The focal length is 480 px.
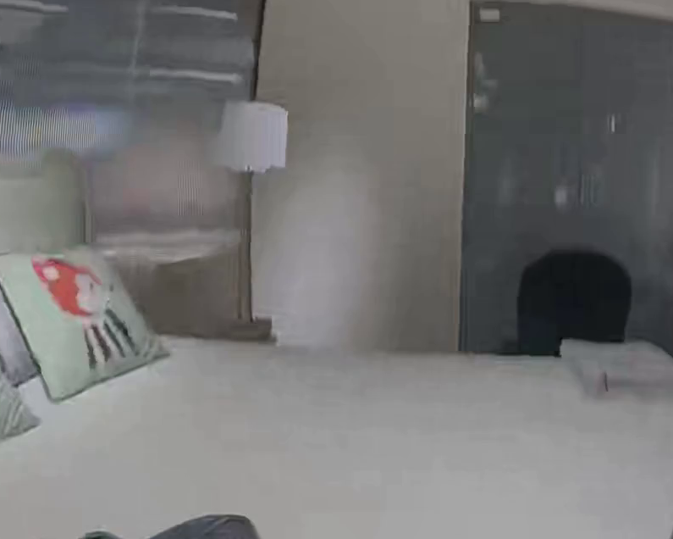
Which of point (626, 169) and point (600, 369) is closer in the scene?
point (600, 369)

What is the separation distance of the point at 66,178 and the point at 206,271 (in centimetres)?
116.1

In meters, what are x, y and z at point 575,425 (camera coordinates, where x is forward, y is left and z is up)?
(0.794, -0.439, -0.296)

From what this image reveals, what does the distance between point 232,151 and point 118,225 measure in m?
0.66

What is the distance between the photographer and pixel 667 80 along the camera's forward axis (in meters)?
2.36

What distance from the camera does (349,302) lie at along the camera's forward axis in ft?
9.97

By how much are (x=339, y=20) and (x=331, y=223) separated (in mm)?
1335

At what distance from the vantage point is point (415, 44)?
9.212 ft

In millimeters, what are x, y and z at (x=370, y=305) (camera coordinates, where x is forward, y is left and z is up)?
(3006, -208, -223)

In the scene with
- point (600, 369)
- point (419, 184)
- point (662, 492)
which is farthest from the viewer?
point (419, 184)

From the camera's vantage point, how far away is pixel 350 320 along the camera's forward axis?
304.8cm

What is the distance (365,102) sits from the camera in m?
2.92

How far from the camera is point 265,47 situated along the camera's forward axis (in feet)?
10.17

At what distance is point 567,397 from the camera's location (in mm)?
943

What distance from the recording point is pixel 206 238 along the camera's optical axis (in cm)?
267.3

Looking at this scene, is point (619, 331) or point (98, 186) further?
point (98, 186)

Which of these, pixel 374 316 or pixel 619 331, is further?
pixel 374 316

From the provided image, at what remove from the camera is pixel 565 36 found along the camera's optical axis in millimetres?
2536

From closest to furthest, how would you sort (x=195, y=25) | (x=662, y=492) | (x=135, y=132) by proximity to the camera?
(x=662, y=492)
(x=135, y=132)
(x=195, y=25)

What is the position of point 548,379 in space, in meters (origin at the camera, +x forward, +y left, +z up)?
(1.068, -0.507, -0.269)

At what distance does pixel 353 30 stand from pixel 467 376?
255.9 centimetres

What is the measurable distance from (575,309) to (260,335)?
1335 millimetres

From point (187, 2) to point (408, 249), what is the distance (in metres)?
1.92
